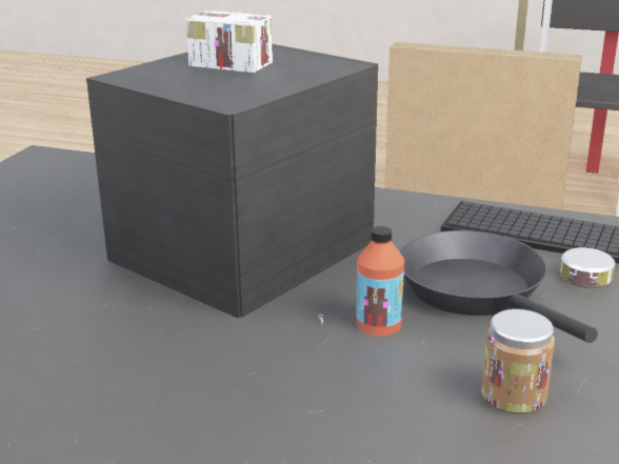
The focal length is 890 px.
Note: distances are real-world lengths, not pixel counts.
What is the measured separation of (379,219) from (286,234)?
347mm

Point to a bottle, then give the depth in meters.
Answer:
(380,285), 1.290 meters

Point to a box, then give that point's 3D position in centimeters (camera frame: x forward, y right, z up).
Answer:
(230,41), at (143.2, -12.8, 30.6)

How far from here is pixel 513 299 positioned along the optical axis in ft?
4.393

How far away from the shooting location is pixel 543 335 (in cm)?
111.1

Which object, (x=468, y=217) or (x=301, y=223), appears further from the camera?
(x=468, y=217)

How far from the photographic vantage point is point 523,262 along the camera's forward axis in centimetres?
149.0

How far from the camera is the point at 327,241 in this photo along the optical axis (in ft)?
4.927

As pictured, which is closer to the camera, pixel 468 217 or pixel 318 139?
pixel 318 139

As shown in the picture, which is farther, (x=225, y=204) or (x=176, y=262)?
(x=176, y=262)

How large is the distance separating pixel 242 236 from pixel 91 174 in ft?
2.398

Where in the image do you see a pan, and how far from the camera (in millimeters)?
(481, 276), 1487 millimeters

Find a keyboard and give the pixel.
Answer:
(553, 232)

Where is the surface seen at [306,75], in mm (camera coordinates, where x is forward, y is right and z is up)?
(1423, -4, 250)

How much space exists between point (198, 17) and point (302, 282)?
1.533 feet

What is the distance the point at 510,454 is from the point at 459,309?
329mm

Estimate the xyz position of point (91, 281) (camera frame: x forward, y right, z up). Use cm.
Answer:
(148.5, -36.6, -8.3)

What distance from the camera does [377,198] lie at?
1802 mm

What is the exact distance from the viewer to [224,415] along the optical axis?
45.26 inches

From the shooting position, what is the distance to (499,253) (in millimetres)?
1528

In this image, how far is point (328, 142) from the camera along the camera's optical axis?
142.9 cm
